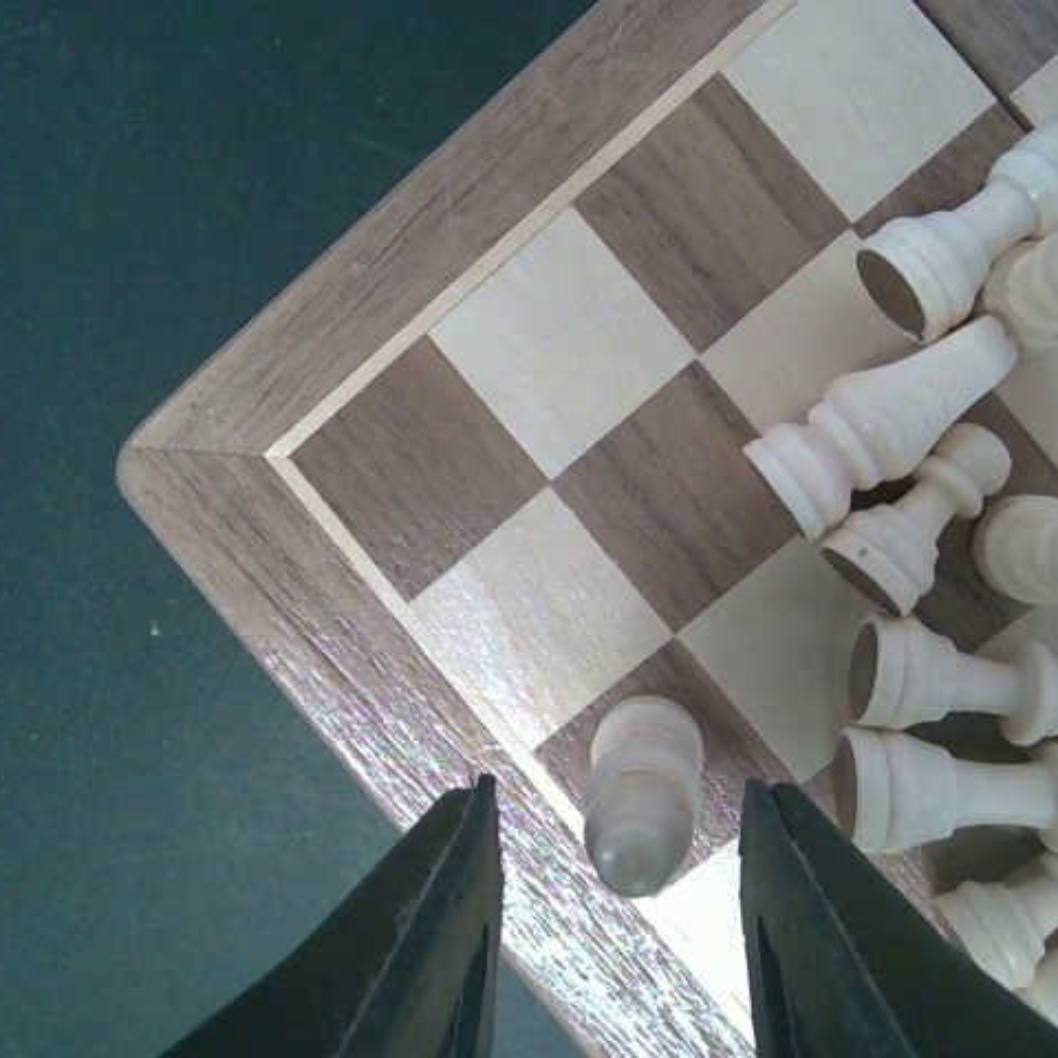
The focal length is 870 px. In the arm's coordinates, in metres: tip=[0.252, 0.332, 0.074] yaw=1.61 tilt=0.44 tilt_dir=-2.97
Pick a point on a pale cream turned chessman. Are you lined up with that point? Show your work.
Pale cream turned chessman: pixel (924, 265)
Where the gripper would land: (620, 831)
Offset right in the picture ≈ 0.039 m
Offset up in the picture ≈ 0.068 m
Picture right, in the arm's axes = (cos(yaw), sin(yaw)) = (cos(1.61), sin(1.61)) = (-0.039, 0.999)
Picture up, in the arm's axes = (-sin(yaw), cos(yaw)) = (-0.999, -0.039)
Move = offset right × picture right + offset up × picture up = 0.039 × (-0.039, 0.999) + 0.068 × (-0.999, -0.039) = (-0.069, 0.036) m
New position = tip + move = (0.252, 0.332) + (-0.069, 0.036) = (0.183, 0.368) m
Length of the move = √((-0.069)² + 0.036²) = 0.078 m
Lined up (within 0.02 m)? 0.078 ≥ 0.02, so no
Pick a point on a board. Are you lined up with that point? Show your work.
Board: pixel (459, 490)
Where the gripper would land: (620, 831)
Offset right in the picture ≈ -0.027 m
Offset up in the picture ≈ 0.039 m
Picture right, in the arm's axes = (cos(yaw), sin(yaw)) = (cos(1.61), sin(1.61)) = (-0.039, 0.999)
Picture up, in the arm's axes = (-sin(yaw), cos(yaw)) = (-0.999, -0.039)
Move = offset right × picture right + offset up × picture up = -0.027 × (-0.039, 0.999) + 0.039 × (-0.999, -0.039) = (-0.038, -0.028) m
New position = tip + move = (0.252, 0.332) + (-0.038, -0.028) = (0.214, 0.304) m
Length of the move = √((-0.038)² + (-0.028)²) = 0.047 m
Lined up (within 0.02 m)? 0.047 ≥ 0.02, so no
